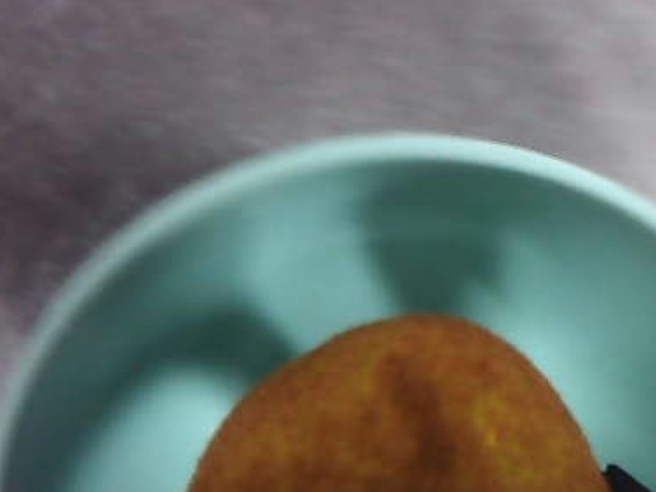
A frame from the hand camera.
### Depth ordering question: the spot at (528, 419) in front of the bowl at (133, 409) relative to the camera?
Yes.

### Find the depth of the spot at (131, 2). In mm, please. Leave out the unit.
160

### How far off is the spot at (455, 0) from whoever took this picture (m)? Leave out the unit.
0.157

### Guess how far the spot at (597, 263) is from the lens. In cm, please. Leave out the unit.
15.8

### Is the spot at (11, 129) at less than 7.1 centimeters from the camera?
No.

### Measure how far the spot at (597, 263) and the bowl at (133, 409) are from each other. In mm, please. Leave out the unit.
100

